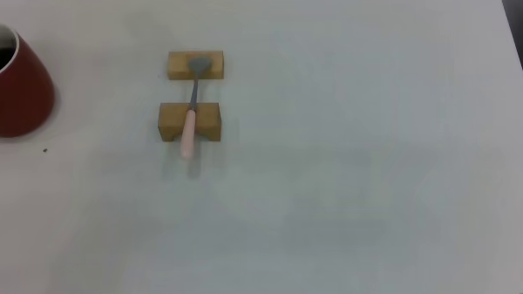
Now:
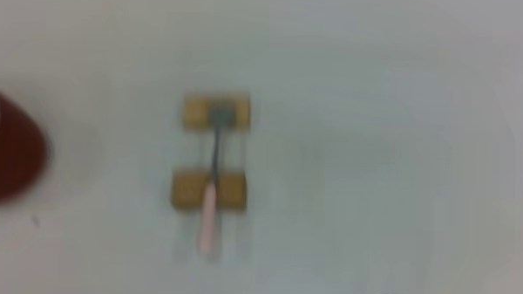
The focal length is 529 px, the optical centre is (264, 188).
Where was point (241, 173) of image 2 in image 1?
[216, 104]
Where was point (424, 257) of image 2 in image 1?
[368, 166]
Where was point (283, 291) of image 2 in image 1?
[252, 195]
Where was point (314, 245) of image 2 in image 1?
[277, 161]
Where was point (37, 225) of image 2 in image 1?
[46, 153]
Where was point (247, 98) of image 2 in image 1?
[221, 54]
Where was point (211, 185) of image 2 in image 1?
[191, 111]
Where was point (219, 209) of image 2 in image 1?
[198, 137]
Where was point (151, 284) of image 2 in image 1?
[142, 193]
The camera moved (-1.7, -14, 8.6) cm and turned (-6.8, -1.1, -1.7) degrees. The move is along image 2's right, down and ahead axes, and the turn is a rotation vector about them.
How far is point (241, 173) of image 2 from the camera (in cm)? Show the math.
Same point in image 1: (216, 104)
Lens distortion: small
Corrected for the turn = (216, 104) rotated by (6.8, 1.1, 1.7) degrees = (229, 37)
Shift in y = 37 - 173 = -136 px
Pixels from centre = 37 - 188 = -151 px
Depth = (focal length * move down - pixels from centre * move ahead) / shift = (529 * (-14) - (-151) * 8.6) / (-136) = (-7406 - (-1298.6)) / (-136) = -6107.4 / (-136) = 44.9 cm
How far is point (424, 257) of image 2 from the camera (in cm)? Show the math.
Same point in image 1: (368, 166)
Lens distortion: small
Corrected for the turn = (368, 166) rotated by (6.8, 1.1, 1.7) degrees = (381, 106)
Shift in y = 106 - 257 = -151 px
Pixels from centre = 106 - 188 = -82 px
Depth = (focal length * move down - pixels from centre * move ahead) / shift = (529 * (-14) - (-82) * 8.6) / (-151) = (-7406 - (-705.2)) / (-151) = -6700.8 / (-151) = 44.4 cm
